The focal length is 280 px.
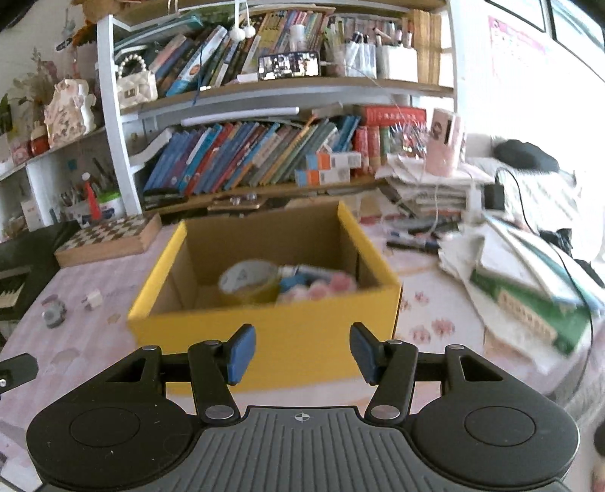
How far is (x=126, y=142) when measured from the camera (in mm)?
622

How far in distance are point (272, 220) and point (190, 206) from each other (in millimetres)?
407

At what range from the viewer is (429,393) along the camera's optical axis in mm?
253

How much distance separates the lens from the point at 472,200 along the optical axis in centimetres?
55.7

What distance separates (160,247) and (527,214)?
49.52 inches

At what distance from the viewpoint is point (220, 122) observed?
67.2 cm

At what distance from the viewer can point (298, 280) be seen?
38.0 centimetres

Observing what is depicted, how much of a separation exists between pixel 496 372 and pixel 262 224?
36.7 centimetres

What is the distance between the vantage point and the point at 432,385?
261 millimetres

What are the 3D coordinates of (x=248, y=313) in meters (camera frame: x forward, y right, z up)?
(0.213, -0.043, -0.040)

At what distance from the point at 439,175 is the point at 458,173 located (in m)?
0.051

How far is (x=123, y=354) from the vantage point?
0.316 meters

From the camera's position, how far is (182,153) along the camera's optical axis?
0.686m

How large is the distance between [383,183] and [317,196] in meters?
0.194

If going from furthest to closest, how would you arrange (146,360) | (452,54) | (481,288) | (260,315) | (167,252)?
1. (452,54)
2. (481,288)
3. (167,252)
4. (260,315)
5. (146,360)

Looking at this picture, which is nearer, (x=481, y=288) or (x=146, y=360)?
(x=146, y=360)

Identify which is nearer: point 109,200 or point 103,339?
point 103,339

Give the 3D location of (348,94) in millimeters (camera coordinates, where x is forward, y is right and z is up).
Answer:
(773, 140, 530)

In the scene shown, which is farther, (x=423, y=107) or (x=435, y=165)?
(x=423, y=107)

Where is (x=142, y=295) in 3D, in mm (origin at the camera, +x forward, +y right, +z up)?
(237, -154, -31)

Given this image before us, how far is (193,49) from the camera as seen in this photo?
1.727 ft

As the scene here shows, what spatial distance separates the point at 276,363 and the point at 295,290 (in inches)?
3.75

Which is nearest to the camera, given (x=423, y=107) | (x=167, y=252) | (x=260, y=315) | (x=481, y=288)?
(x=260, y=315)
